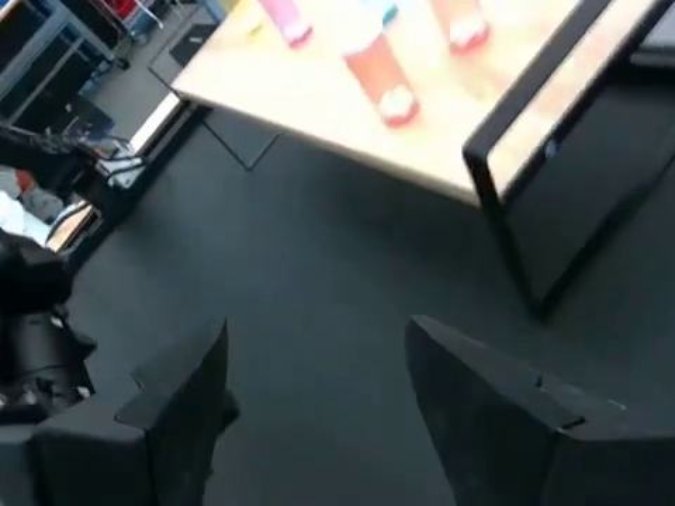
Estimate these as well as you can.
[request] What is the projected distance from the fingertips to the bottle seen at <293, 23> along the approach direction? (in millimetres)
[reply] about 309 millimetres
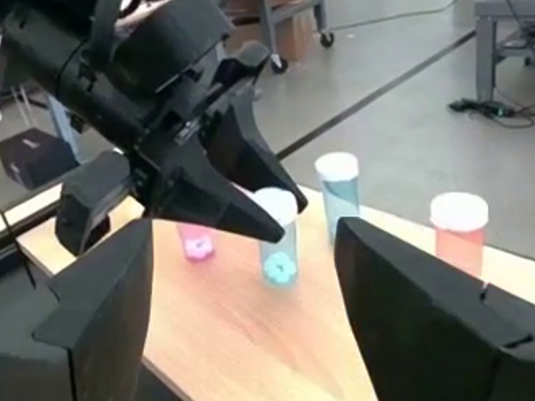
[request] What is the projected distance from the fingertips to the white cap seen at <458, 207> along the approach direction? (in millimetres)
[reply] about 143 millimetres
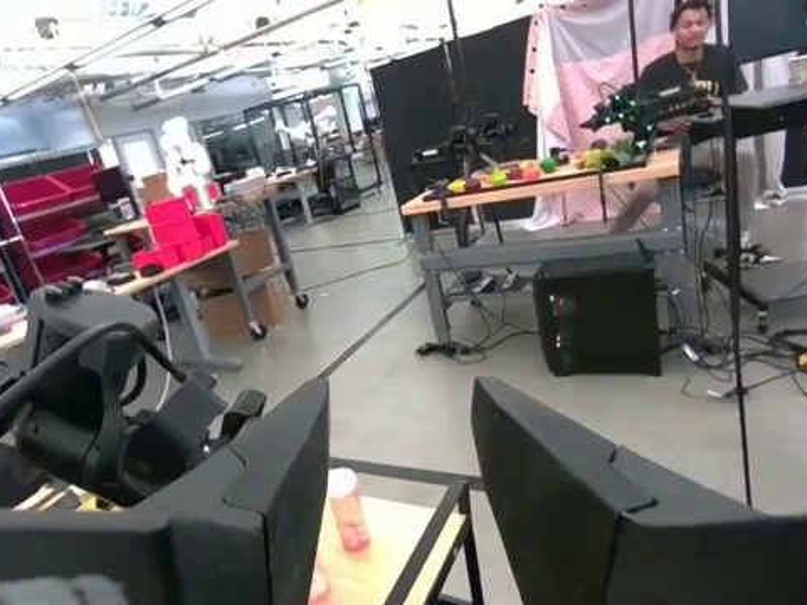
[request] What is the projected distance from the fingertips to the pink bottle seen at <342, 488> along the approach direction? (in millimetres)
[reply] about 234 millimetres
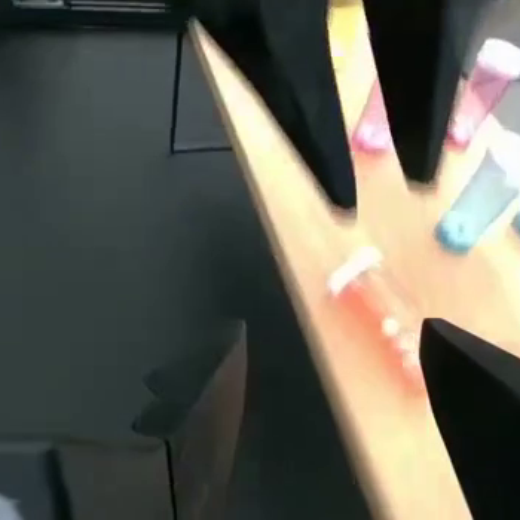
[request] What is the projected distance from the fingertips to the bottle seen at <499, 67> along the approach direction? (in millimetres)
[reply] about 199 millimetres
